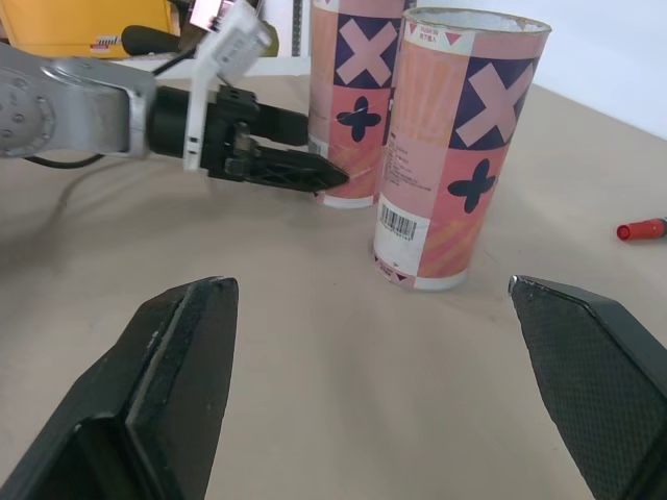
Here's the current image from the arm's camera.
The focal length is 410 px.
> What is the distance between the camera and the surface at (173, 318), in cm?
Approx. 6.9 cm.
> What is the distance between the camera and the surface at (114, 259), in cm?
Approx. 25.3 cm.
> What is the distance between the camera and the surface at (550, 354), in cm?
Approx. 8.4 cm.
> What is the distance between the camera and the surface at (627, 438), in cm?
Approx. 6.2 cm.
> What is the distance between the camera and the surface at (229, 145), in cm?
Approx. 27.4 cm.
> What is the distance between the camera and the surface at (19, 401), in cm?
Approx. 17.6 cm.
